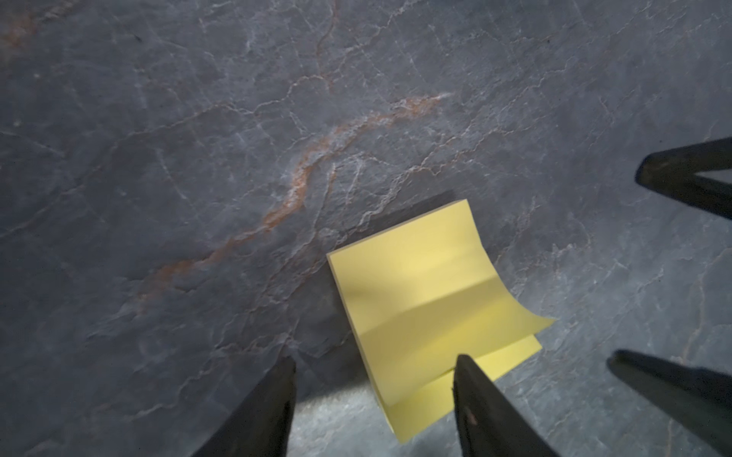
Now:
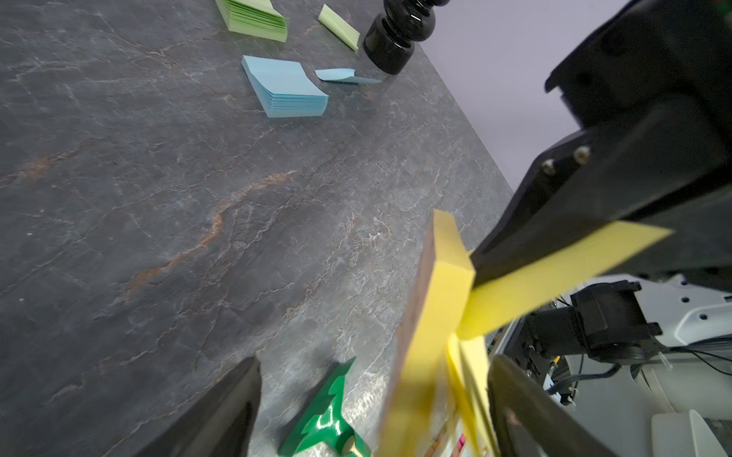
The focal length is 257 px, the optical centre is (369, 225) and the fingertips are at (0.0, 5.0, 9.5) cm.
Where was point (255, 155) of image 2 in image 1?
[384, 51]
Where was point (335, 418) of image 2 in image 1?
out of view
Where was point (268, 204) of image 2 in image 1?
[391, 161]
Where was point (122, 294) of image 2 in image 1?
[133, 301]
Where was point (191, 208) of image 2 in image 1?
[259, 151]
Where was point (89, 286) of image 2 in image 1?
[83, 278]
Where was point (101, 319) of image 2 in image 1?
[99, 339]
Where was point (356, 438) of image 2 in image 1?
out of view
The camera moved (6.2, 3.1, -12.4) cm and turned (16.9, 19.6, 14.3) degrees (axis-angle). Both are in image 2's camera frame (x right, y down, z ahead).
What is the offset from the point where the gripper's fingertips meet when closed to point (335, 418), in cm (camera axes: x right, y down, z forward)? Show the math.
Match in image 1: out of view, so can't triangulate
Estimated depth ≈ 19.5 cm
Right of the camera ≈ -2.6 cm
Down from the camera ≈ 13.8 cm
Offset = (right, down, depth) - fingertips = (-2.6, 13.8, 19.5) - (0.0, 5.0, 9.5) = (-2.6, 8.8, 10.0) cm
If I closed now, would that point be between the fingertips? no
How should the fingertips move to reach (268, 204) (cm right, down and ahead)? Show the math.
Match in image 1: (391, 161)
Lens distortion: small
With the camera's turn undone = (391, 161) rotated by (-16.9, -19.6, -14.3) degrees = (295, 245)
Shift in y = 245 - 204 = 41 px
Pixels from centre = 245 - 225 = 20 px
Depth = (focal length · move down - pixels from centre · move ahead) / shift = (257 · 3.1 - 20 · (-12.4)) / 41 = (796.7 - (-248)) / 41 = 1044.7 / 41 = 25.5 cm
Right of the camera ≈ -9.9 cm
Down from the camera ≈ -1.9 cm
Offset = (right, down, depth) - fingertips = (-9.9, -1.9, 25.5) - (0.0, 5.0, 9.5) = (-9.9, -6.9, 16.0) cm
If I closed now, would that point be between the fingertips? no
